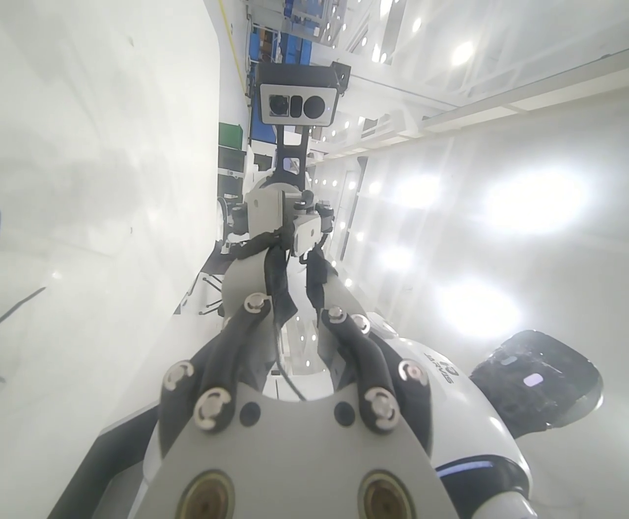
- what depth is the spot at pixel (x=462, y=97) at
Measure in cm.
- 417.9 cm.
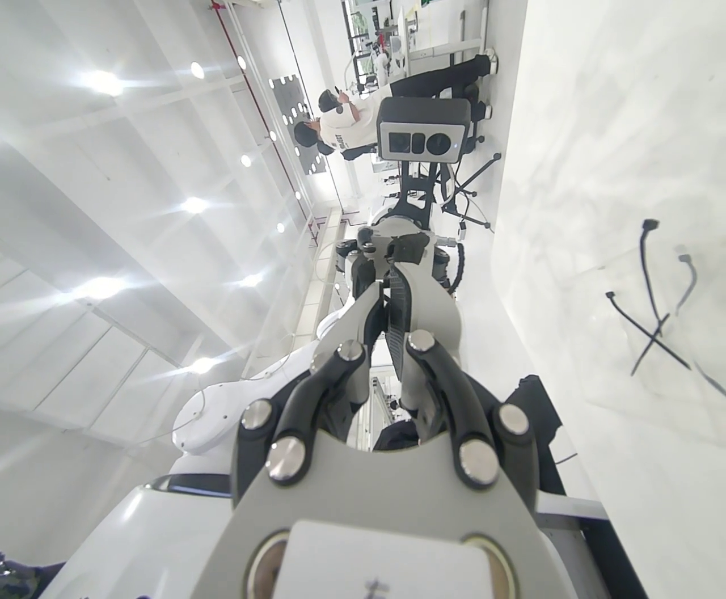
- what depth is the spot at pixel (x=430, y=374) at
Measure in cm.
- 7.8 cm.
